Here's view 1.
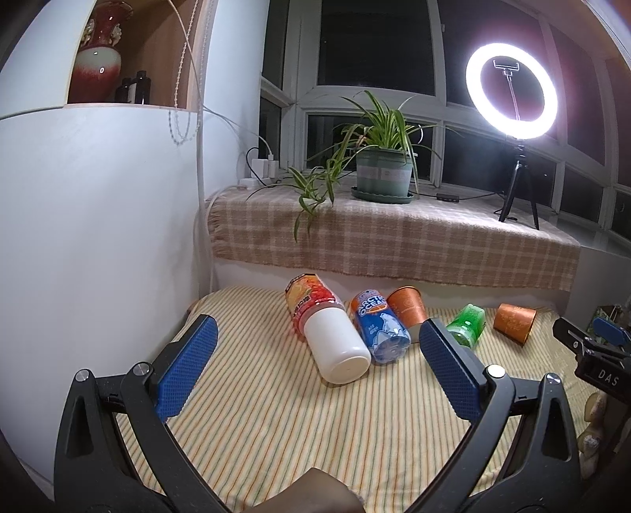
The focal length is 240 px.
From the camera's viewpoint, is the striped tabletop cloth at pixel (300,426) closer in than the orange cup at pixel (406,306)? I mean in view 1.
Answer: Yes
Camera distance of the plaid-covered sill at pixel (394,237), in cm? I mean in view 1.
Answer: 44.2 centimeters.
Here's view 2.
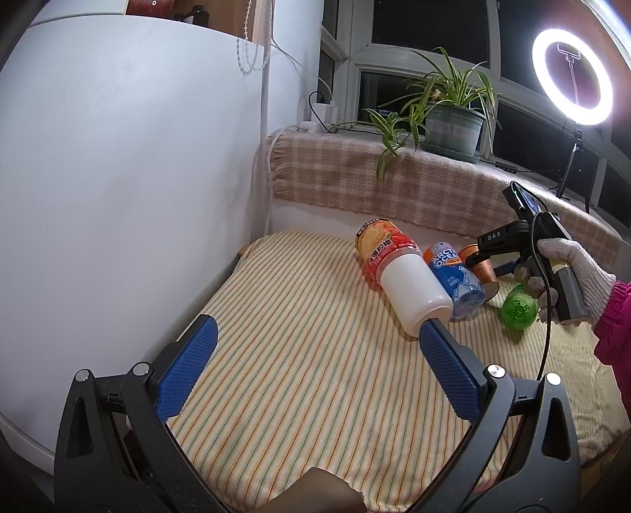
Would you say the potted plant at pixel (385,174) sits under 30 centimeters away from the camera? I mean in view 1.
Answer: No
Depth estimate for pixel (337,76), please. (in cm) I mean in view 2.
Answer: Estimated at 91.0 centimeters.
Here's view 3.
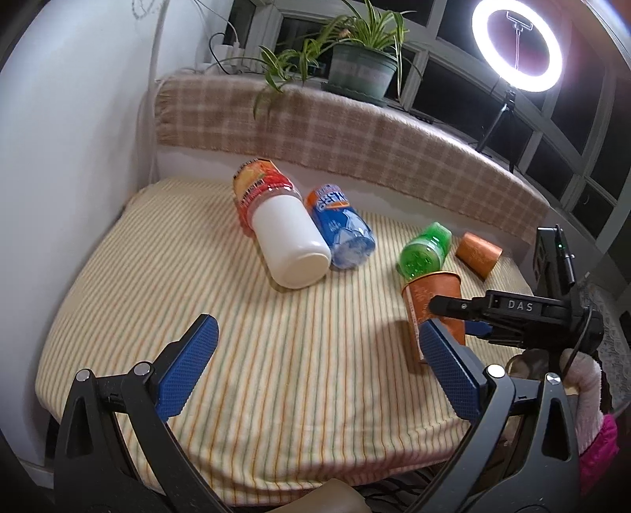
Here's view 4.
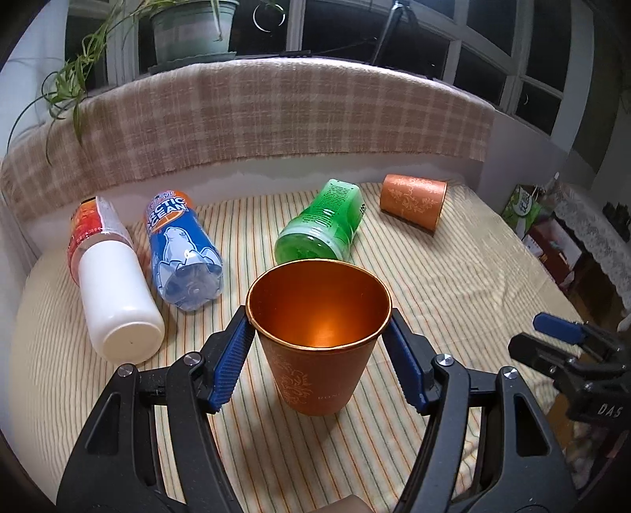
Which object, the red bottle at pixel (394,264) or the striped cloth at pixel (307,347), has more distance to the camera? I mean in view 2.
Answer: The red bottle is more distant.
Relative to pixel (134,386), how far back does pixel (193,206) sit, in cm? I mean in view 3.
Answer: Close to 30.3 centimeters.
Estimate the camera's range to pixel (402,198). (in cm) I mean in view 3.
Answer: The camera is 44.9 centimeters from pixel (402,198).
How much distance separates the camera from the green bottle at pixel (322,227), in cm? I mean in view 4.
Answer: The camera is 20.6 centimeters from the green bottle at pixel (322,227).
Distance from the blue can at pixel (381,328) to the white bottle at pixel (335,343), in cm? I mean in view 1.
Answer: Just about 7.6 centimeters.
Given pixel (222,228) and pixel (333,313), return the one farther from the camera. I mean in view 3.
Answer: pixel (222,228)
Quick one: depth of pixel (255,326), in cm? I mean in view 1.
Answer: Roughly 41.8 centimeters from the viewpoint.
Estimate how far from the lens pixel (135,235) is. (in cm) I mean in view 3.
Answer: Roughly 28.0 centimeters from the viewpoint.
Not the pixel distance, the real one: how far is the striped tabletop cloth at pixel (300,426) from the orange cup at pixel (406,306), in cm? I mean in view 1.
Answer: Estimated: 26.0 centimeters.
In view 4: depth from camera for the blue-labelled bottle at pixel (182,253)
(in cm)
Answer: Looks like 17.4 centimeters.
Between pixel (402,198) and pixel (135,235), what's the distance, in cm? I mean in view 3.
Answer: About 46.7 centimeters.
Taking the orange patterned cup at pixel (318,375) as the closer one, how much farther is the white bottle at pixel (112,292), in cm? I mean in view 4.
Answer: The white bottle at pixel (112,292) sits 3.9 centimeters further back.
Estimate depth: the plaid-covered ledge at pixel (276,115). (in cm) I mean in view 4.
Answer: I'd say 26.8 centimeters.
